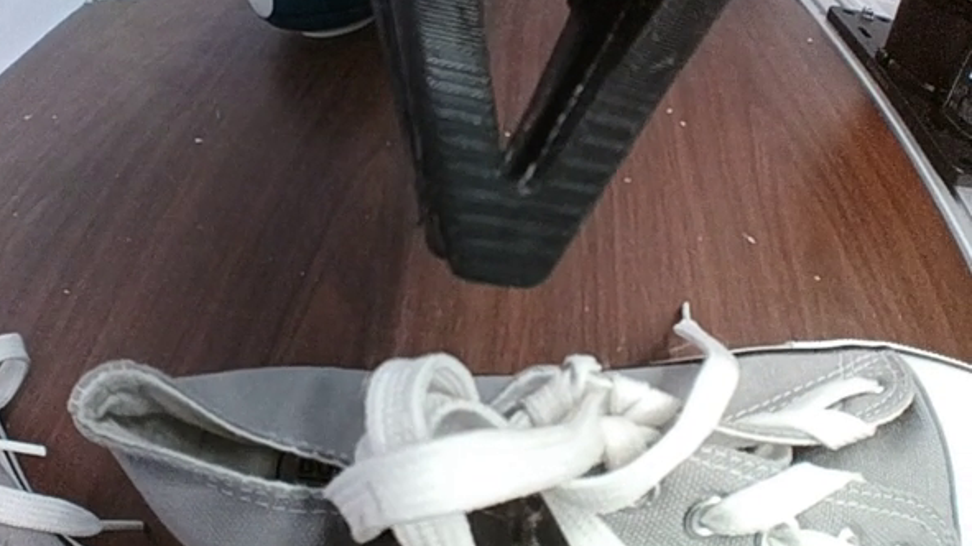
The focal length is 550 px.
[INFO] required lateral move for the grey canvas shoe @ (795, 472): right
